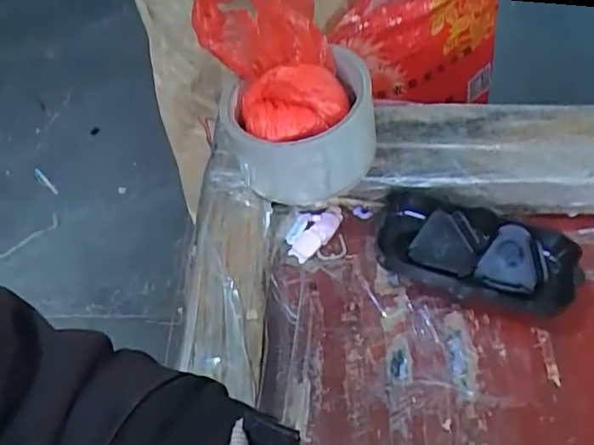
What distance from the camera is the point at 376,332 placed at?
0.316 meters

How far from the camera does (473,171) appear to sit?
35.0 cm

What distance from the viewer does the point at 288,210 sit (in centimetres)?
35.4

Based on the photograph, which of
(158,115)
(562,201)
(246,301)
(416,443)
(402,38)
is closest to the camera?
(416,443)

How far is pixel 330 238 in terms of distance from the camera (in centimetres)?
35.4

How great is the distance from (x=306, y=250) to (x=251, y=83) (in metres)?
0.106

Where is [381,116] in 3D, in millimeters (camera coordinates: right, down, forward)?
(56, -70, 379)

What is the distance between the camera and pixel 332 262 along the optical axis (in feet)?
1.126

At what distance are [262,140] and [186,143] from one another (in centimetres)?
63.1

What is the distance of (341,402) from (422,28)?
1.563 feet

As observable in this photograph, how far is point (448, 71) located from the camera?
0.685 meters

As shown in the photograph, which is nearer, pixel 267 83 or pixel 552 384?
pixel 552 384

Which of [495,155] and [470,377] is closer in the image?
[470,377]

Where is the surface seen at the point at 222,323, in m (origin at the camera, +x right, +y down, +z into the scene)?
(-0.040, 0.054, 0.304)

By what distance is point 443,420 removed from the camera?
0.286 meters

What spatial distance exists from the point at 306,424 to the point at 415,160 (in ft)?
0.549

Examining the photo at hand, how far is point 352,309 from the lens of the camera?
1.059 feet

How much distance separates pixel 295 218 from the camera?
1.166 feet

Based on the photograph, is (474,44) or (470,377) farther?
(474,44)

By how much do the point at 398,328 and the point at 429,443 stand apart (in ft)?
0.205

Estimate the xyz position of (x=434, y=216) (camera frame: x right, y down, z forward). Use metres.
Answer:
(0.080, -0.004, 0.334)

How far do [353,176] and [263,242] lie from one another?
0.067m

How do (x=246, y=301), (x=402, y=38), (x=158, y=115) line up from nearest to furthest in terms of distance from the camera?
(x=246, y=301)
(x=402, y=38)
(x=158, y=115)
